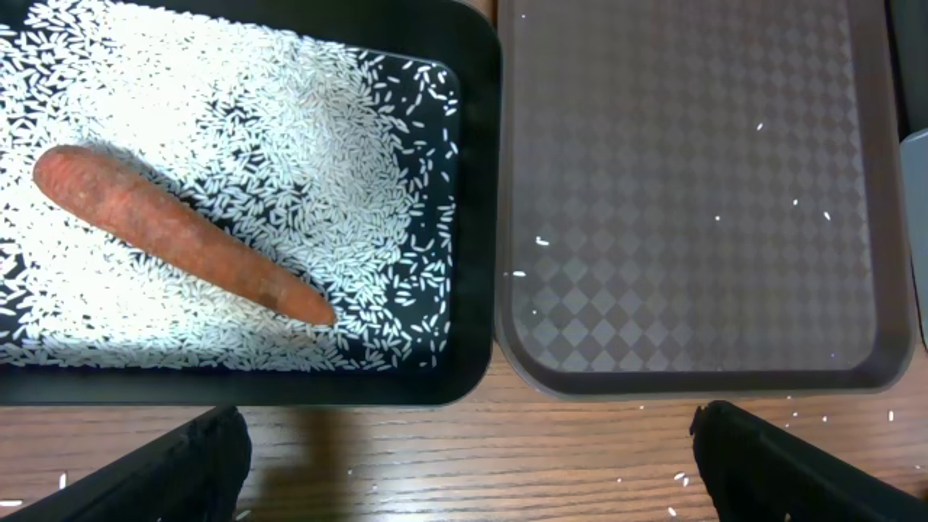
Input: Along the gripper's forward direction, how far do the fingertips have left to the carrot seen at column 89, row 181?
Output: 105 mm
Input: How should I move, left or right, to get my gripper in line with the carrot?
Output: Left
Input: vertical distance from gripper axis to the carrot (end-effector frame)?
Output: Up: 20 mm
